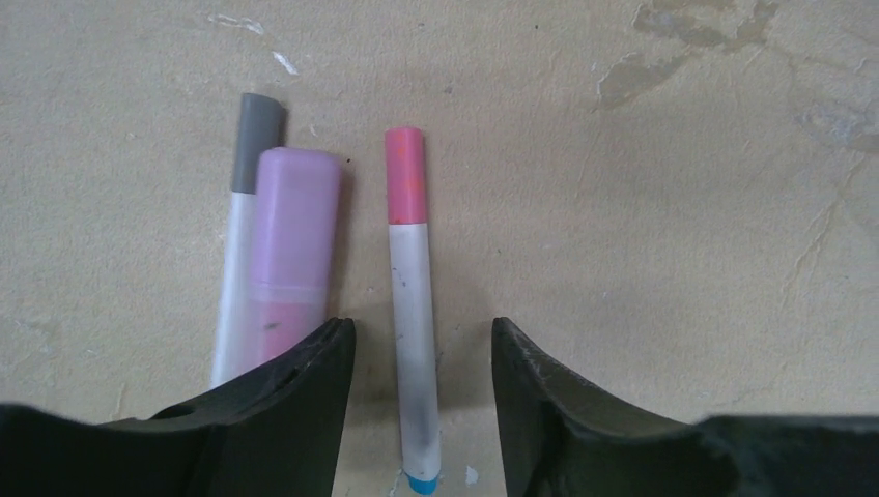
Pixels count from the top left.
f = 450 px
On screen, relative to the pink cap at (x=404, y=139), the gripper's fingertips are lower.
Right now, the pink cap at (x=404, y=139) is 6 centimeters from the gripper tips.
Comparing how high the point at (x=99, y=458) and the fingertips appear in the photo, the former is lower.
